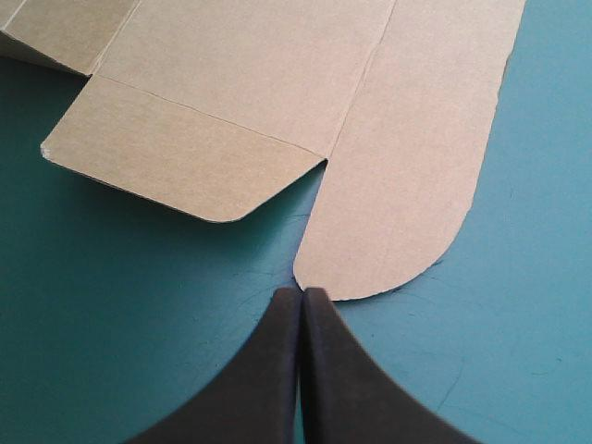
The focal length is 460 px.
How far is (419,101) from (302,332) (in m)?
0.270

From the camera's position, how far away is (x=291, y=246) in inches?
11.79

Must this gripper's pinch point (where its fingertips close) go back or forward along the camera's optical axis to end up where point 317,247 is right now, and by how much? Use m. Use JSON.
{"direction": "forward", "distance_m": 0.174}

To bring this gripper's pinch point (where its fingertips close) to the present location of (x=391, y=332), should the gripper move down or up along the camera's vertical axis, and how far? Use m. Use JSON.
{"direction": "down", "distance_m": 0.049}

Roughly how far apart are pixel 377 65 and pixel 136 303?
0.238 metres

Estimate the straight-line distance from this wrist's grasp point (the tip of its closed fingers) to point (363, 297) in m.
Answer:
0.169

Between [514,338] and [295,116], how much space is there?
20.2 centimetres

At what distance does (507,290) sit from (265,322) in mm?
237

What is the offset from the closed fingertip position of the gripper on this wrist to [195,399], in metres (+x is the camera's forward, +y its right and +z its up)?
(-0.052, -0.017, 0.002)

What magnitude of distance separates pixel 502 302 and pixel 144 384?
0.223 meters

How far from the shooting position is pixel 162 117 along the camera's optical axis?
31.4 centimetres

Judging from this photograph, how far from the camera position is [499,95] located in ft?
1.093

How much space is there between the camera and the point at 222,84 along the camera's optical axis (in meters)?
0.337

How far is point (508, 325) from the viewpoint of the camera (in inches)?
11.06

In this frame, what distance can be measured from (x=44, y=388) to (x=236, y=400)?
25.9 cm

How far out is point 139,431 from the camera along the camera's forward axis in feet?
0.865

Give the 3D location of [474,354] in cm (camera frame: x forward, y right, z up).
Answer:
(27.6, 10.7, -9.2)

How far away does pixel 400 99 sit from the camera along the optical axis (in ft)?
1.096

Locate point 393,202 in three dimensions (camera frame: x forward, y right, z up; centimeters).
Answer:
(30.7, 6.6, -0.1)

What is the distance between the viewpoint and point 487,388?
0.883 feet

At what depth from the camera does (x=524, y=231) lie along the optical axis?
0.300 m

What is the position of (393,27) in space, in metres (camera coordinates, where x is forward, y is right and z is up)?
(0.355, 0.076, 0.134)
